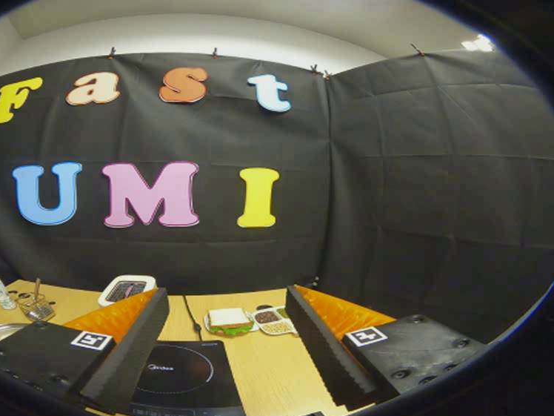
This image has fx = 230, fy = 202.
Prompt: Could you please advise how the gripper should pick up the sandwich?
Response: Gently, without squeezing it

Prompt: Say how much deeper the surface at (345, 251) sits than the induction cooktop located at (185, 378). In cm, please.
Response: The range offset of the surface at (345, 251) beyond the induction cooktop located at (185, 378) is 72.7 cm.

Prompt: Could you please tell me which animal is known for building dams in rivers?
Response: The beaver

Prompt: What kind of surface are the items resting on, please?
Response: They are resting on a light wooden table.

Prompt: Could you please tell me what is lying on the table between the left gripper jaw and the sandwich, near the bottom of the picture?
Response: A black cooktop

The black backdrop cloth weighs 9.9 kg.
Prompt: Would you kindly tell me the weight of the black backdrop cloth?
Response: 9.9 kg

